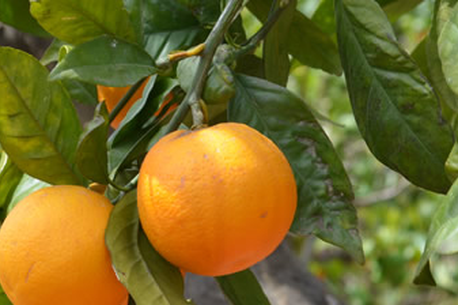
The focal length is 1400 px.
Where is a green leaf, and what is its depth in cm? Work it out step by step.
Position in the image: (303, 161)
Edges: (246, 75), (363, 260)
Size in pixels = √((363 - 246)² + (260 - 75)²) = 219 px
Actual size ≈ 10.5 cm
Distance from the camera = focal length × actual size / size in pixels = 1400 × 10.5 / 219 = 67.1 cm
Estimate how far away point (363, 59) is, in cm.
69.7
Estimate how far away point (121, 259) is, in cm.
61.8
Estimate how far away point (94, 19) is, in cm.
67.1
